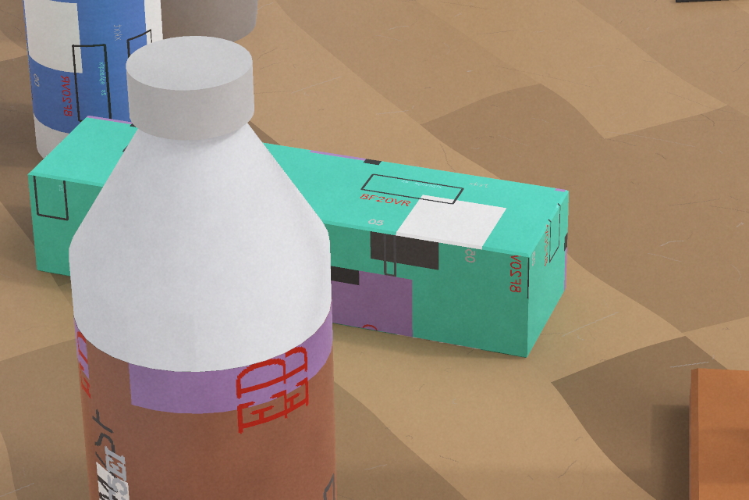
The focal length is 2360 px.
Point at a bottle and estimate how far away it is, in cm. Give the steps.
Pixel: (203, 299)
Edges: (70, 272), (330, 266)
Apparent size = √((330 - 70)² + (272 - 266)²) = 260 px
True size ≈ 6.3 cm
Distance from the camera = focal length · true size / apparent size = 2360 · 6.3 / 260 = 57.2 cm
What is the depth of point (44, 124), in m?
0.865
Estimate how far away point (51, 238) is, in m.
0.794
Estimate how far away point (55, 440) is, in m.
0.715
